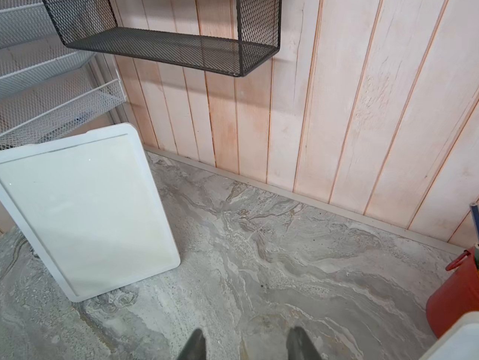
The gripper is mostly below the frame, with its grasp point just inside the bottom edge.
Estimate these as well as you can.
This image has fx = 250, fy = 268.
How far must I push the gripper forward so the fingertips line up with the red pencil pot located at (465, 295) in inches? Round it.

6

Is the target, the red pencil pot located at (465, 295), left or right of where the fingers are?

right

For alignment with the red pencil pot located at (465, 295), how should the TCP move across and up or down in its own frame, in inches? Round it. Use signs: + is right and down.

9, 5

